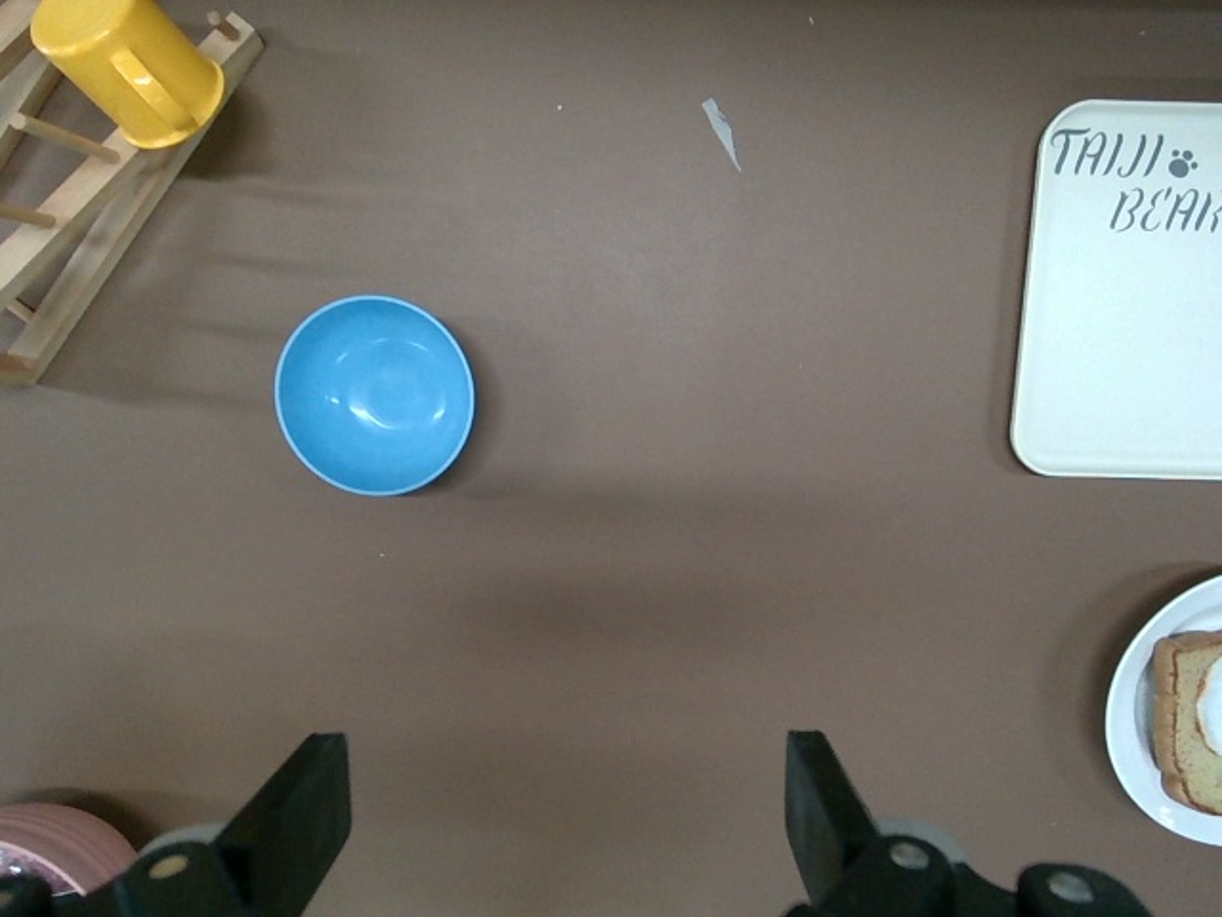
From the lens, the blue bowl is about 53 centimeters away.
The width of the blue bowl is 13 centimeters.
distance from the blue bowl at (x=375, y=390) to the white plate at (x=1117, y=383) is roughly 55 centimeters
